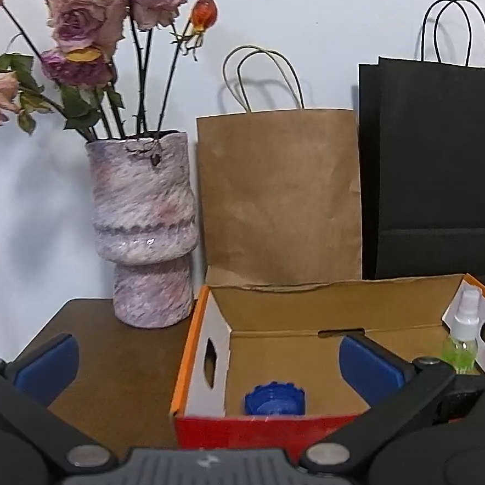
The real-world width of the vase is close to 0.130 metres.
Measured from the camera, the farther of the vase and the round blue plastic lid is the vase.
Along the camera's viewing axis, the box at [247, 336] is 0.487 metres out.
